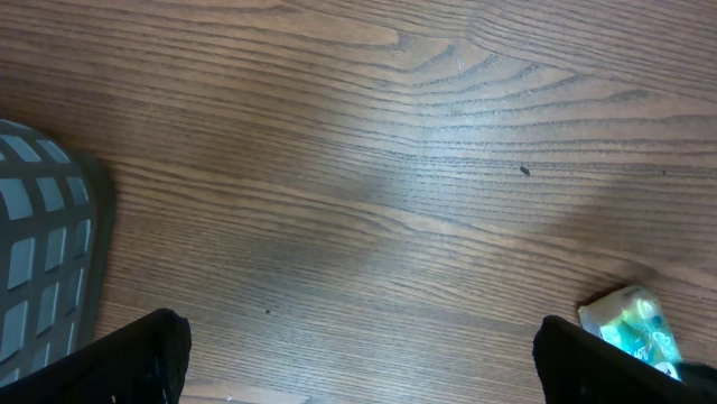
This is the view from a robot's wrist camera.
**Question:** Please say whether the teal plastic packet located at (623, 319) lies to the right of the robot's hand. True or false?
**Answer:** True.

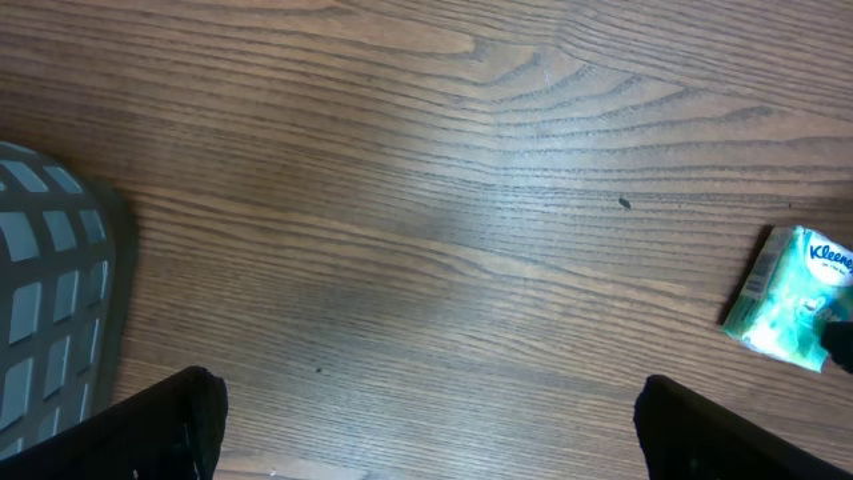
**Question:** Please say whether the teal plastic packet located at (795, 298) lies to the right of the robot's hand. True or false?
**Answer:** True.

